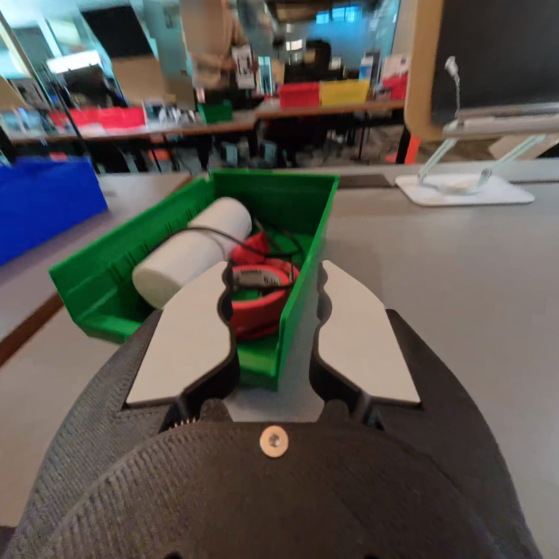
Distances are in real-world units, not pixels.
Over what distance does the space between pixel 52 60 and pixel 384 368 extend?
2.289 m

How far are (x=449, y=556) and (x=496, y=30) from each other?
585 millimetres

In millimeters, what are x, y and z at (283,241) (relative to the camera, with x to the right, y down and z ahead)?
(6, -63, 397)

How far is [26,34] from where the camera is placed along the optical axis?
459.9 cm

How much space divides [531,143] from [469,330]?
43.2cm

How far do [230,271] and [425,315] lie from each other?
0.243 m

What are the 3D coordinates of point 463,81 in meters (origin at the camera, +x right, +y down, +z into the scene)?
(0.281, -0.302, 0.364)

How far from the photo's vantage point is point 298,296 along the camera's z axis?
177 mm

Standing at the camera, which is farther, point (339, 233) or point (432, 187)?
point (432, 187)

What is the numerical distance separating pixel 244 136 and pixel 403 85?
108.9 centimetres

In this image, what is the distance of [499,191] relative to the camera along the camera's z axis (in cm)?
49.6

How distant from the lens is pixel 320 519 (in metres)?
0.040

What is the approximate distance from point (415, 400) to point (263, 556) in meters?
0.047

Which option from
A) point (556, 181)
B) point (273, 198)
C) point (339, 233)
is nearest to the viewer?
point (273, 198)

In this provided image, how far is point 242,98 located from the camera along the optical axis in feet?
7.851

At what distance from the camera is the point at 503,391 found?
202 mm

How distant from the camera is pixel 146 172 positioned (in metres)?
2.089

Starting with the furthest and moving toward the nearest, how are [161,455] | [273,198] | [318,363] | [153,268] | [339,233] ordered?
[339,233], [273,198], [153,268], [318,363], [161,455]

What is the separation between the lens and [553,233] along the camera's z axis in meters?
0.375

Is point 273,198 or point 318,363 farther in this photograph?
point 273,198

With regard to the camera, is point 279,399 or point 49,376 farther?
point 49,376

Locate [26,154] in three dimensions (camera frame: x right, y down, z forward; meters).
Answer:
(-1.917, -0.951, 1.791)

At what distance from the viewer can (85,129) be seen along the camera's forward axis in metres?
1.773
